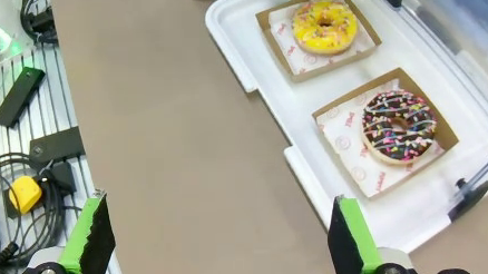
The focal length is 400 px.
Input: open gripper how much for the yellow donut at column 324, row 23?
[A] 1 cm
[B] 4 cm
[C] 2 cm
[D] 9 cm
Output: [D] 9 cm
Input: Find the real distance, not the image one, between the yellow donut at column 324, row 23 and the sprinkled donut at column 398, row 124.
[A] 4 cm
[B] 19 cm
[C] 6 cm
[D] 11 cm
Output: [B] 19 cm
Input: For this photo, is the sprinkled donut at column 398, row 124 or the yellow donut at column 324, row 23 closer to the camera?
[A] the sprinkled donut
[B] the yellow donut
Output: [A] the sprinkled donut
